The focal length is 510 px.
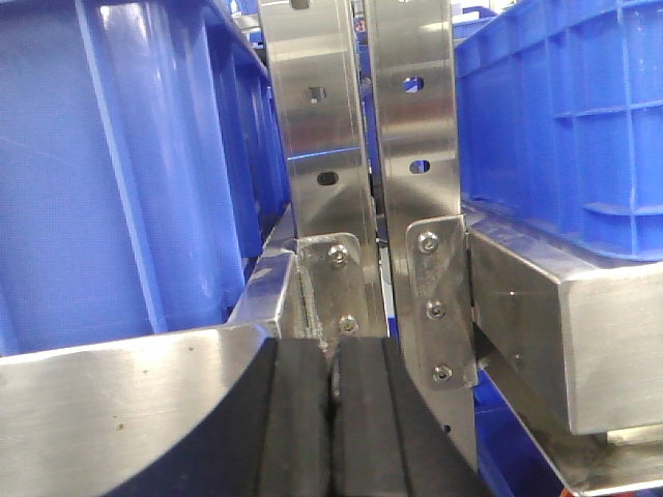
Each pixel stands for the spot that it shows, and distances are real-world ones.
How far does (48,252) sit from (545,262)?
0.225 meters

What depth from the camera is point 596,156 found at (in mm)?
285

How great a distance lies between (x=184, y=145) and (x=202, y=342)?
8.5 centimetres

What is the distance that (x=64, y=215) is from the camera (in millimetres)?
219

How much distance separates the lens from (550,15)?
30.3 centimetres

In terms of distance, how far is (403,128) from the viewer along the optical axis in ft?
0.985

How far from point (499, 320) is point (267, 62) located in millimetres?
205

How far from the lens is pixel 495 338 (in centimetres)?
31.6

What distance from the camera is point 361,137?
29.7cm

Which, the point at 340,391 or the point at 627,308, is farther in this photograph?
the point at 627,308

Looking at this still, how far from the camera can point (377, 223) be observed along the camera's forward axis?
13.09 inches

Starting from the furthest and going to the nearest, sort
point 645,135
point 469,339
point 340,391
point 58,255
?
point 469,339 > point 645,135 > point 58,255 > point 340,391

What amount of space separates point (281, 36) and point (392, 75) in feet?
0.217

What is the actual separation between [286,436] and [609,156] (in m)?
0.268

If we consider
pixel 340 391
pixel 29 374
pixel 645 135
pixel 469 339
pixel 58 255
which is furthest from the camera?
pixel 469 339

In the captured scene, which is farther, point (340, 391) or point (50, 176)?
point (50, 176)

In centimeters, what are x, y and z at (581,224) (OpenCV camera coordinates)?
(15.9, -0.2, 30.2)

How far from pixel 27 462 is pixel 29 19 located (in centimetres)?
17.6

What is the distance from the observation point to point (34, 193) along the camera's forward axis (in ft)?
0.711

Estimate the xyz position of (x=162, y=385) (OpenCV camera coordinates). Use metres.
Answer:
(-0.059, 0.062, 0.200)

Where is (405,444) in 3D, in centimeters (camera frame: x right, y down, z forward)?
(1.4, 3.3, 7.7)

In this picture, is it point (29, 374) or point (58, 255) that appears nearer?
point (29, 374)

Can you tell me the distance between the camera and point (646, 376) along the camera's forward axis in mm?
223
